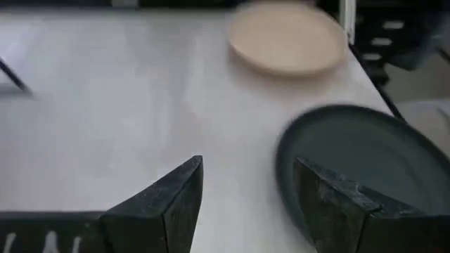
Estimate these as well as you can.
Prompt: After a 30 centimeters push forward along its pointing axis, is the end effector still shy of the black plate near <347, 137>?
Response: No.

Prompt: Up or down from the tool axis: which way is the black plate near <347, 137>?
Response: Down.

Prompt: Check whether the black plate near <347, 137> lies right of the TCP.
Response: Yes.

